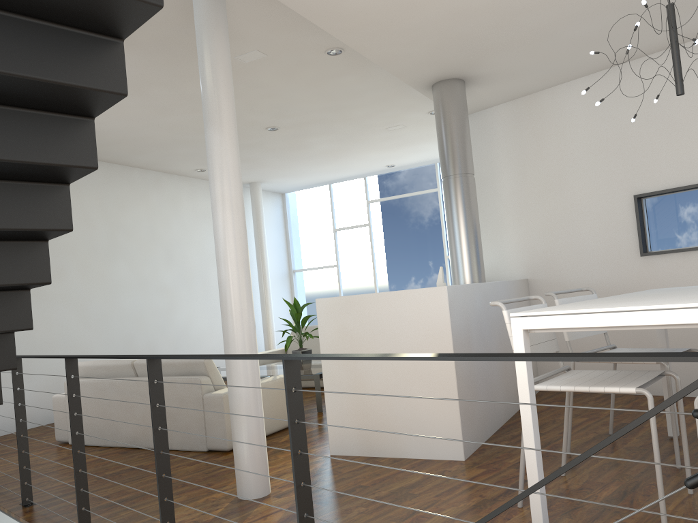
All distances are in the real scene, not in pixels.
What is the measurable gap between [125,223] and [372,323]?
3930 mm

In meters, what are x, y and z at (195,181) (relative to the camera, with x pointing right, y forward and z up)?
(-1.81, 7.11, 1.13)

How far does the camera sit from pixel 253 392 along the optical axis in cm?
266

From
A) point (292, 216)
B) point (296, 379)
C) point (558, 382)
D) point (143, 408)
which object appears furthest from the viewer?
point (292, 216)

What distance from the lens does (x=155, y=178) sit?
21.5ft

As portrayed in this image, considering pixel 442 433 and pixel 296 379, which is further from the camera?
pixel 442 433

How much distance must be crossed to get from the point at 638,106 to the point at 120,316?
15.9 ft

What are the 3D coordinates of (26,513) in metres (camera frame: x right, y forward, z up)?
(-1.47, 2.74, -1.07)

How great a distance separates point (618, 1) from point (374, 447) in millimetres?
2600

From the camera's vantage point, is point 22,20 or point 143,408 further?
point 143,408

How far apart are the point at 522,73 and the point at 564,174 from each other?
79 centimetres

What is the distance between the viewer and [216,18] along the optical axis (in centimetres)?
271

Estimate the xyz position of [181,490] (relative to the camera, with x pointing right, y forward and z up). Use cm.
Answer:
(-79, 286, -101)

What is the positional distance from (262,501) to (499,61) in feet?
9.47

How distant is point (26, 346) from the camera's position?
200 inches

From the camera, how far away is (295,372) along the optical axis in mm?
1456

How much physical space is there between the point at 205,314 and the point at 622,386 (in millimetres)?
5637

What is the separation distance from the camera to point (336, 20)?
298 centimetres

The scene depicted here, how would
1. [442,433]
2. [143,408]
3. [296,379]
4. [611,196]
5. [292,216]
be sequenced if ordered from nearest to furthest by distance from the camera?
[296,379], [442,433], [143,408], [611,196], [292,216]

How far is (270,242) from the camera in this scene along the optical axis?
27.3 ft

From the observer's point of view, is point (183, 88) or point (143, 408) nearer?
point (143, 408)

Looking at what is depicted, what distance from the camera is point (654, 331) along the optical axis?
3940mm

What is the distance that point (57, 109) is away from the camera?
1.85 metres
